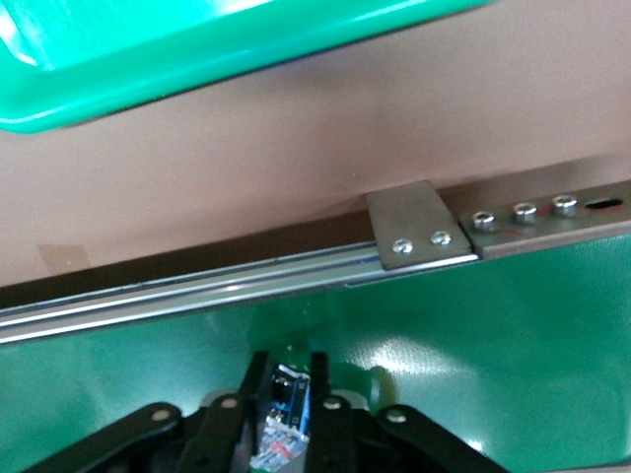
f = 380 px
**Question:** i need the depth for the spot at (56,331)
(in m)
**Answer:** 0.168 metres

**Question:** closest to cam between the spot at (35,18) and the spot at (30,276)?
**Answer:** the spot at (35,18)

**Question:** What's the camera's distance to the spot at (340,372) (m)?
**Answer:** 0.171 metres

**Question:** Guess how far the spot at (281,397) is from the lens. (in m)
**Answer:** 0.159 metres

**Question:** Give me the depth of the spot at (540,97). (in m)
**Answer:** 0.174 metres

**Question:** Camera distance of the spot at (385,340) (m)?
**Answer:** 0.160 metres

